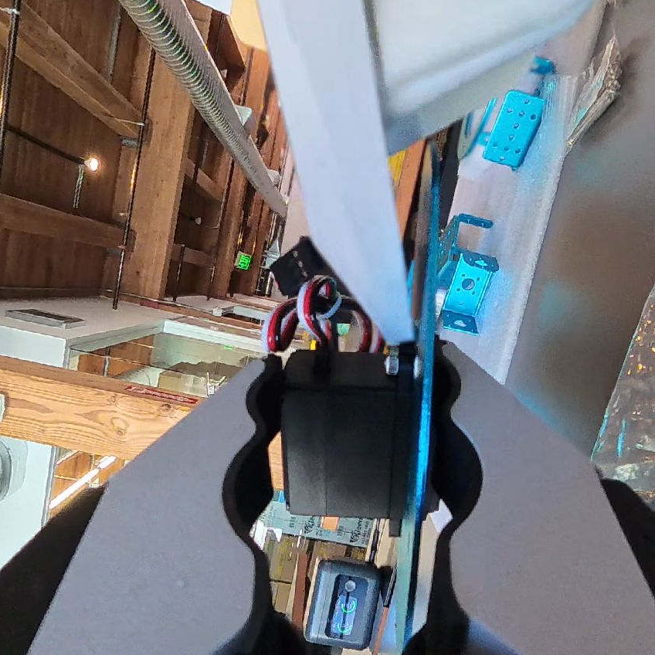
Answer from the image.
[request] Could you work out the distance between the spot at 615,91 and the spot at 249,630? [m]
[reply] Approx. 0.284 metres.
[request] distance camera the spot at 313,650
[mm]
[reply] Approx. 1629 millimetres.
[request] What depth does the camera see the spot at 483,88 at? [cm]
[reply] Approx. 15.6 centimetres.
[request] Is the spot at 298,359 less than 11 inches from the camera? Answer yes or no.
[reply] Yes.
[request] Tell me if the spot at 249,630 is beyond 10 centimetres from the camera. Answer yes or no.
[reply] No.
